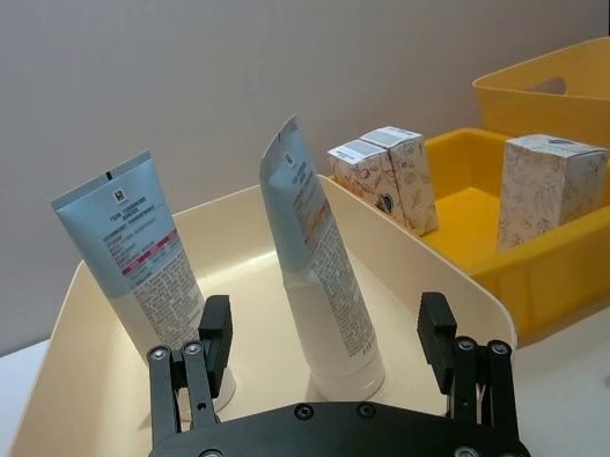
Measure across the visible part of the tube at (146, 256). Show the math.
True span ≈ 6.0 cm
Edge pixels: (97, 282), (181, 239)
Span in the image = √((181 - 97)² + (282 - 239)²) = 94 px
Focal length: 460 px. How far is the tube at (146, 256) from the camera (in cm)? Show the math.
Depth = focal length × true span / span in the image = 460 × 6.0 / 94 = 29.4 cm
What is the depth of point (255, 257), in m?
0.49
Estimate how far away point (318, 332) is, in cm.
25.9
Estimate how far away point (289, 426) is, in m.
0.12
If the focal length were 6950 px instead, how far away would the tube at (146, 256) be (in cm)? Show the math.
Depth = focal length × true span / span in the image = 6950 × 6.0 / 94 = 443.6 cm
